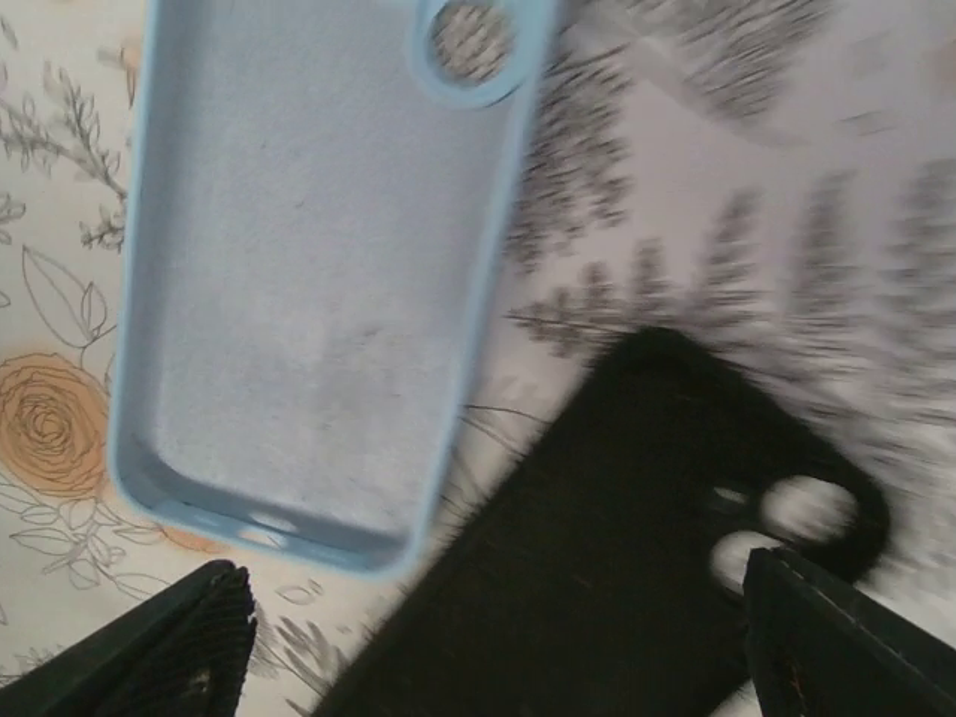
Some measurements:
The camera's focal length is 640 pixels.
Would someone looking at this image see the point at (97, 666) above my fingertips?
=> no
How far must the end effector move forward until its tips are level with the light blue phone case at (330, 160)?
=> around 2.7 in
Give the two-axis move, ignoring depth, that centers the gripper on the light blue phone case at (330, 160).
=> left: 1.5 in / up: 2.1 in
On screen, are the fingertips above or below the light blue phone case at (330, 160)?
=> below
